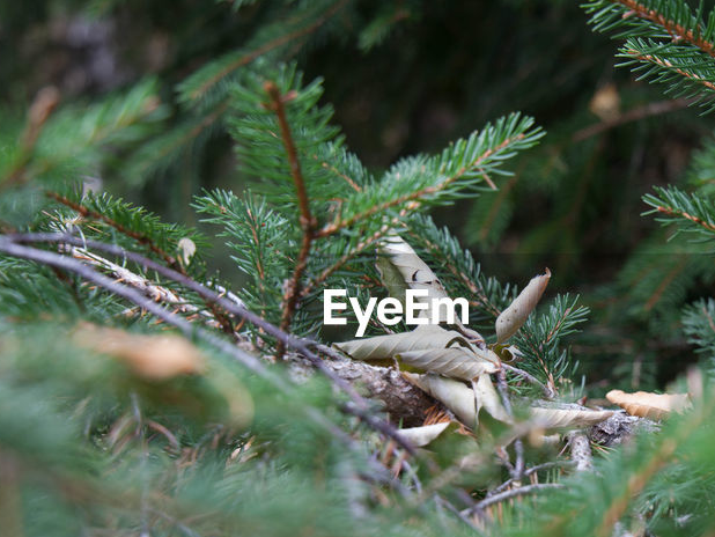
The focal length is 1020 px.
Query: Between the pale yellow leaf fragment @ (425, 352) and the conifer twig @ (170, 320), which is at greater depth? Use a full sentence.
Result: Of the pale yellow leaf fragment @ (425, 352) and the conifer twig @ (170, 320), the one sitting further away is the pale yellow leaf fragment.
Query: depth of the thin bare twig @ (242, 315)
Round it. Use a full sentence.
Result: Looking through the camera, the thin bare twig @ (242, 315) is about 13 inches away.
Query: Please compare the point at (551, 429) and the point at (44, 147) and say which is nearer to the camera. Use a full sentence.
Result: Weighing the point at (551, 429) against the point at (44, 147) for camera distance, the nearer is the point at (44, 147).
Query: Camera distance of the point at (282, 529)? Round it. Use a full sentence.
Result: The camera is separated from the point at (282, 529) by 10 inches.
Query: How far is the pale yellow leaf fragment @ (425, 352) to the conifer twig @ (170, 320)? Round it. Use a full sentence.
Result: The distance from the pale yellow leaf fragment @ (425, 352) to the conifer twig @ (170, 320) is 4 inches.
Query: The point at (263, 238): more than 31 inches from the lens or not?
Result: Nope.
